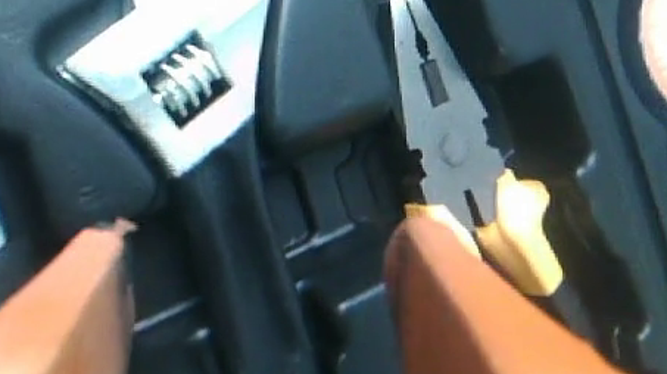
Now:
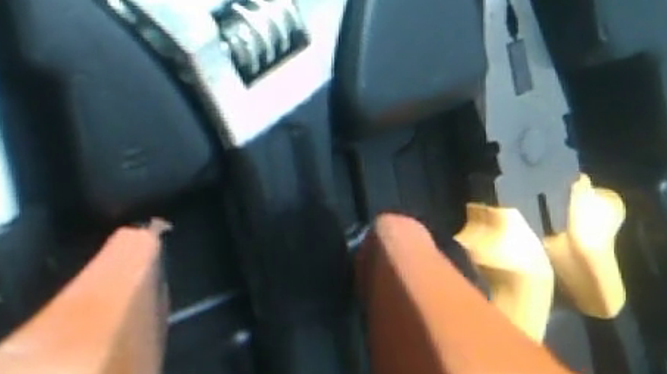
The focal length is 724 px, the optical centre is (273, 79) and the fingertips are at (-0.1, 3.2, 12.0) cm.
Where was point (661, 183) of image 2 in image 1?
[579, 169]
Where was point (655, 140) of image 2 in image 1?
[572, 131]
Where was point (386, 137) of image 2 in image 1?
[324, 155]
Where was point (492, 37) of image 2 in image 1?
[404, 61]
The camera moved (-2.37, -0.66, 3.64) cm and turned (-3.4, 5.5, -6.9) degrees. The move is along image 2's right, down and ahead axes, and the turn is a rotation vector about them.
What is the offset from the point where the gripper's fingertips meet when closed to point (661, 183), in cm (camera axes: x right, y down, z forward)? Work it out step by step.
Match in image 1: (579, 169)
Lens distortion: small
Without the rotation = (579, 169) rotated by (3.4, -5.5, 6.9) degrees = (489, 154)
Disparity in x = 489 - 661 = -172 px
Pixels from centre = 489 - 273 = 216 px
Depth = (focal length * move right - pixels from centre * move ahead) / disparity = (724 * (-2.37) - 216 * 3.64) / (-172) = (-1715.88 - 786.24) / (-172) = -2502.12 / (-172) = 14.5 cm
Right of the camera = (x - centre x) * depth / focal length = (661 - 273) * 14.5 / 724 = 7.8 cm
Down from the camera = (y - centre y) * depth / focal length = (183 - 79) * 14.5 / 724 = 2.1 cm
From the fingertips = (right, down, depth) - fingertips = (7.8, 2.1, 14.5) - (-0.1, 3.2, 12.0) = (7.9, -1.1, 2.5) cm
If I closed now, would that point be between the fingertips? no
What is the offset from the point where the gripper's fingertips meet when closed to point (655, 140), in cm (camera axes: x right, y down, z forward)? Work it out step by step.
Match in image 1: (572, 131)
Lens distortion: small
Without the rotation = (572, 131) rotated by (3.4, -5.5, 6.9) degrees = (487, 117)
Disparity in x = 487 - 655 = -168 px
Pixels from centre = 487 - 273 = 214 px
Depth = (focal length * move right - pixels from centre * move ahead) / disparity = (724 * (-2.37) - 214 * 3.64) / (-168) = (-1715.88 - 778.96) / (-168) = -2494.84 / (-168) = 14.9 cm
Right of the camera = (x - centre x) * depth / focal length = (655 - 273) * 14.9 / 724 = 7.9 cm
Down from the camera = (y - centre y) * depth / focal length = (140 - 79) * 14.9 / 724 = 1.3 cm
From the fingertips = (right, down, depth) - fingertips = (7.9, 1.3, 14.9) - (-0.1, 3.2, 12.0) = (8.0, -1.9, 2.9) cm
If I closed now, would that point be between the fingertips? no
